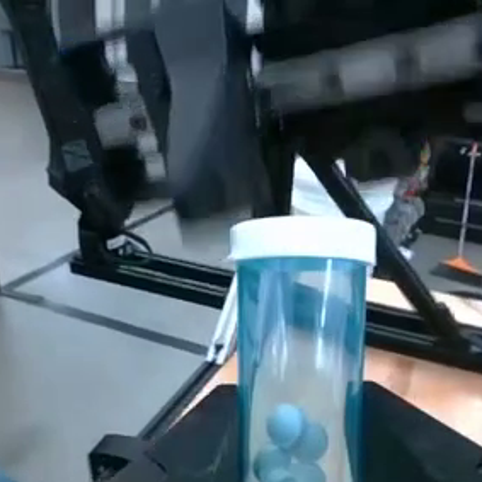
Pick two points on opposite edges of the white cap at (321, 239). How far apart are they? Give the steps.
Actual size ≈ 2.4 cm
Edge pixels: (230, 236), (375, 241)
Apparent size = √((375 - 230)² + (241 - 236)²) = 145 px
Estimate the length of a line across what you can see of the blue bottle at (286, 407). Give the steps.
Actual size ≈ 2.0 cm
Edge pixels: (242, 407), (360, 407)
Apparent size = 360 - 242 = 118 px
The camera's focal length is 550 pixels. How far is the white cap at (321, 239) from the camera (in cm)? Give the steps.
Depth = focal length · actual size / apparent size = 550 · 2.4 / 145 = 9.1 cm
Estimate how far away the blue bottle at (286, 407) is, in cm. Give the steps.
Depth = focal length · actual size / apparent size = 550 · 2.0 / 118 = 9.3 cm
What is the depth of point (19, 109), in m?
4.598
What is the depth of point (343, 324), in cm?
9.2
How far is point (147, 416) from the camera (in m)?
1.766
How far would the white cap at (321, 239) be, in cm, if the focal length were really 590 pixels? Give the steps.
Depth = focal length · actual size / apparent size = 590 · 2.4 / 145 = 9.8 cm
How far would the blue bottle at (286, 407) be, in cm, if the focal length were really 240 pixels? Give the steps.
Depth = focal length · actual size / apparent size = 240 · 2.0 / 118 = 4.1 cm
